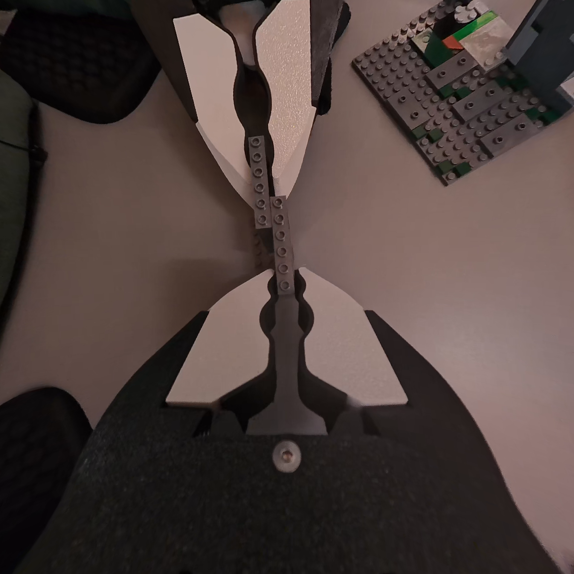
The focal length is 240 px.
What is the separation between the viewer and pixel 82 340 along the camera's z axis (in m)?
0.21

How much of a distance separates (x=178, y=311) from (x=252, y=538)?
0.587 feet

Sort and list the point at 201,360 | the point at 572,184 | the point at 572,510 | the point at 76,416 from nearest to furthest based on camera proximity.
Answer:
1. the point at 201,360
2. the point at 572,510
3. the point at 572,184
4. the point at 76,416

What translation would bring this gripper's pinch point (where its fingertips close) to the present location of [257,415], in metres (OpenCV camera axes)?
(-0.022, 0.102, 0.032)

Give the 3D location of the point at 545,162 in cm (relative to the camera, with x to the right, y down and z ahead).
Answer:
(17.7, -8.5, 16.5)

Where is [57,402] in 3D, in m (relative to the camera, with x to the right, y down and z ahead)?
(-0.181, 0.091, 0.190)

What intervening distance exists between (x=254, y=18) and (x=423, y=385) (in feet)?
0.62

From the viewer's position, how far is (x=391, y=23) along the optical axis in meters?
0.20

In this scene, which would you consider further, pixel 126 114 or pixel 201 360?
pixel 126 114

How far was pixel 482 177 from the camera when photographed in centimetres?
17.1

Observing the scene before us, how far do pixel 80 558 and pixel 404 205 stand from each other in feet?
0.69

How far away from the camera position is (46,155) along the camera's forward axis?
0.781ft

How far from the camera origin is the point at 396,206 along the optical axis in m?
0.18

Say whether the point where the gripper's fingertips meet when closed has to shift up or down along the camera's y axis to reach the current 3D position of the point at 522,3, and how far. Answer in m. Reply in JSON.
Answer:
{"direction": "up", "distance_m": 0.204}

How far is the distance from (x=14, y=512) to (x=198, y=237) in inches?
9.50

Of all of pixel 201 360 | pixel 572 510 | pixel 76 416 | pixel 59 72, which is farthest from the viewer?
pixel 59 72

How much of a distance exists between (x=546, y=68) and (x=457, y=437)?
0.24 meters

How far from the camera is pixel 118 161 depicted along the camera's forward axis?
0.735 ft

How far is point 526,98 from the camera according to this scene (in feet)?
0.55

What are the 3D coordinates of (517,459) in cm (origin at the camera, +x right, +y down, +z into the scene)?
(14.1, 10.6, 14.8)

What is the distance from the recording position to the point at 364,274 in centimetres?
17.6

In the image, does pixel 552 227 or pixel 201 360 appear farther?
pixel 552 227

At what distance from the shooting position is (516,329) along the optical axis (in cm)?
15.6

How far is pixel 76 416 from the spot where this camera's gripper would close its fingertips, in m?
0.21

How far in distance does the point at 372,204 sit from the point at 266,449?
0.579 feet

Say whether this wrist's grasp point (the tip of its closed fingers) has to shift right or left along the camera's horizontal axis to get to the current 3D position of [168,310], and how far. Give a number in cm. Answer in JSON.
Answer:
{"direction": "left", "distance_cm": 9.8}

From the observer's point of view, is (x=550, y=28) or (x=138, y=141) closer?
(x=550, y=28)
